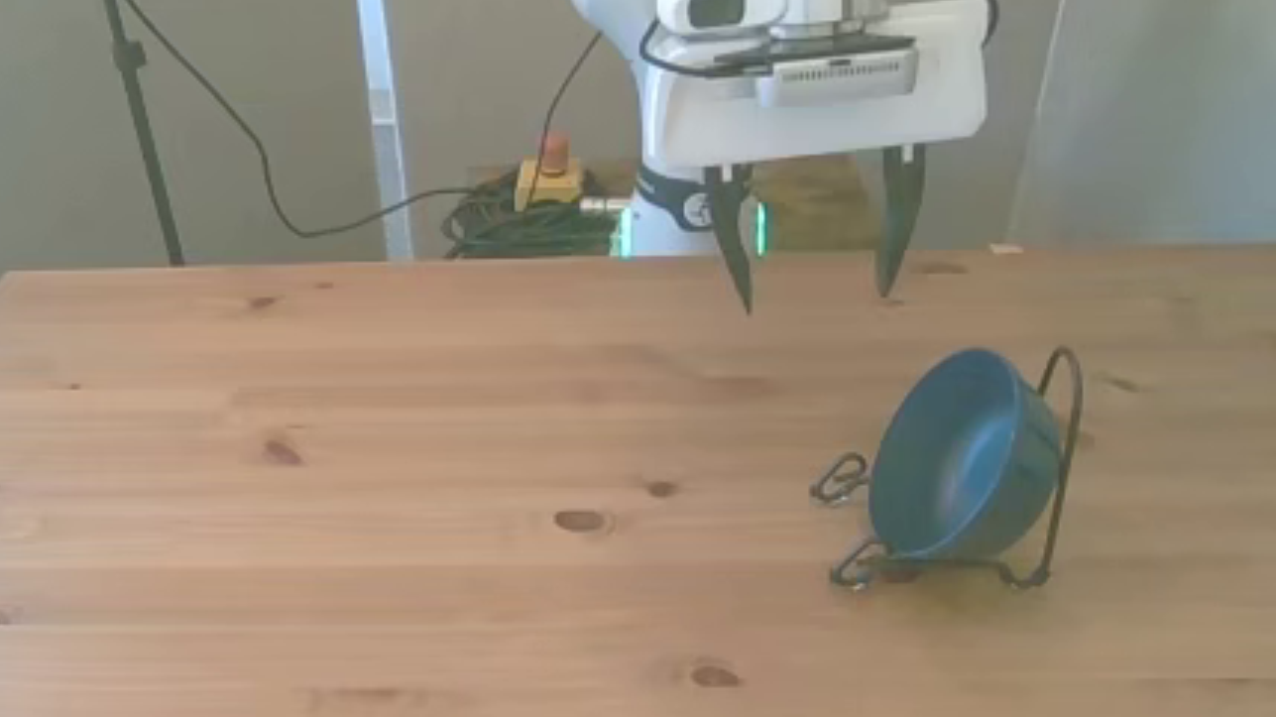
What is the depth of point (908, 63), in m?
0.671
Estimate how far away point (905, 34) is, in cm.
66.2
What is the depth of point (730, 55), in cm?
65.6
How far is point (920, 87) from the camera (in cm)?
67.3
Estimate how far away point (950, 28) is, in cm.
66.0
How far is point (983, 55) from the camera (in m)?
0.667
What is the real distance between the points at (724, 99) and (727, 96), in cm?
0.2
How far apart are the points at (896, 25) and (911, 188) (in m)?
0.099
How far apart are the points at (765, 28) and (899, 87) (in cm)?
9.3
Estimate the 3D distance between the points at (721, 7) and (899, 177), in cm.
15.5
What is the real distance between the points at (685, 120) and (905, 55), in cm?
13.0
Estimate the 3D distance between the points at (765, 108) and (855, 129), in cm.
5.4
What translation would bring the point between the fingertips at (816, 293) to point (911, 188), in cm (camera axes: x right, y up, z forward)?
4.8, 6.1, -3.7
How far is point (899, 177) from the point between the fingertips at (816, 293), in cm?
8.8
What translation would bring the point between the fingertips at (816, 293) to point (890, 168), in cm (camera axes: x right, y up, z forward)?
3.4, 7.3, -4.2
